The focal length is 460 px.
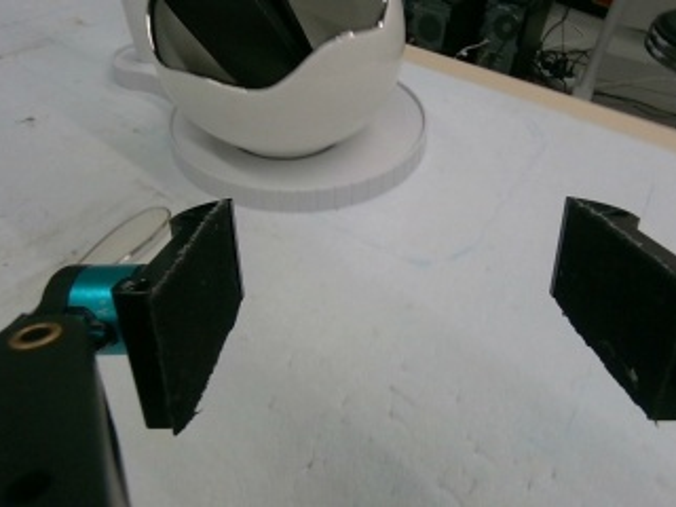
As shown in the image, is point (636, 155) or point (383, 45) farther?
point (636, 155)

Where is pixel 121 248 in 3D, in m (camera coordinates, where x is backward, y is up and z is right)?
(-0.232, 0.003, -0.106)

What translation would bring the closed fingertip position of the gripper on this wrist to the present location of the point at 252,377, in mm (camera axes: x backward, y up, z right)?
(-75, -43, -49)

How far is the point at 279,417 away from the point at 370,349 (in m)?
0.046

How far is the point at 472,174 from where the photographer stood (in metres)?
0.281

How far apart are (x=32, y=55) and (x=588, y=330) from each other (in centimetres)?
45.8

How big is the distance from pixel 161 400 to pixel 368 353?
0.125 meters

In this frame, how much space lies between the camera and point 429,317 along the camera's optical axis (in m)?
0.207

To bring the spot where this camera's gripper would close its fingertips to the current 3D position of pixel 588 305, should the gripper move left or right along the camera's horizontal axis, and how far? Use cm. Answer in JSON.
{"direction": "right", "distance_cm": 3.8}

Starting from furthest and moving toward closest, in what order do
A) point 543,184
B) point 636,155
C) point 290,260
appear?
point 636,155, point 543,184, point 290,260

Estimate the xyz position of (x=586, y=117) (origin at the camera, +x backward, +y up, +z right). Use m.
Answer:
(-0.338, 0.104, 0.189)

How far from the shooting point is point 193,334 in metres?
0.087

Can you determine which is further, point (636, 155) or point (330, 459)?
point (636, 155)

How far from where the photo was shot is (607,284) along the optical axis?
0.284 feet

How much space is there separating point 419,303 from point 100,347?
6.09 inches

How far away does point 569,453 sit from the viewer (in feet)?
0.542

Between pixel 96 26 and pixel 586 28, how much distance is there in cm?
237.8

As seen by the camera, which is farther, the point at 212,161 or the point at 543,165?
the point at 543,165

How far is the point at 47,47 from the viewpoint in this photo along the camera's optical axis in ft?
1.306

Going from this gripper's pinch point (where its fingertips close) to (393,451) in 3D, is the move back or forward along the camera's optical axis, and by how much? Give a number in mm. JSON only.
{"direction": "forward", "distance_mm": 55}

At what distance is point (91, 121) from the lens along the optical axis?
318mm

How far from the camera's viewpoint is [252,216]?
253mm

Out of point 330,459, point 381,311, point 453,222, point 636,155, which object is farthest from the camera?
point 636,155

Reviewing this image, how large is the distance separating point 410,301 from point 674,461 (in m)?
0.118

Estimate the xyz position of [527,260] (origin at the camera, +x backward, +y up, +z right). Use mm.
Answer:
(-231, -4, 97)

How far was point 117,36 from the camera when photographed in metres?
0.417

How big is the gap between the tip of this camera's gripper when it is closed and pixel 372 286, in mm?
108
